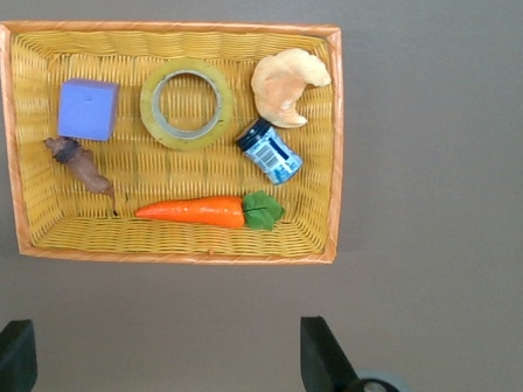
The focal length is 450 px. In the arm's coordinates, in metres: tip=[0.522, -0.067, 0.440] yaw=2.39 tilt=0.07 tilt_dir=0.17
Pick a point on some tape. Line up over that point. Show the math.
Tape: at (185, 140)
Where the gripper would land: (200, 149)
Error right in the picture ≈ -0.018 m
Error up in the picture ≈ 0.018 m
Picture right, in the arm's axes = (cos(yaw), sin(yaw)) = (cos(2.39), sin(2.39)) = (-0.731, 0.683)
Picture up, in the arm's axes = (-sin(yaw), cos(yaw)) = (-0.683, -0.731)
Move = error right × picture right + error up × picture up = -0.018 × (-0.731, 0.683) + 0.018 × (-0.683, -0.731) = (0.001, -0.025) m
New position = tip + move = (0.522, -0.067) + (0.001, -0.025) = (0.523, -0.092) m
Length of the move = √(0.001² + (-0.025)²) = 0.025 m
Lined up already (within 0.02 m)? 0.025 ≥ 0.02, so no
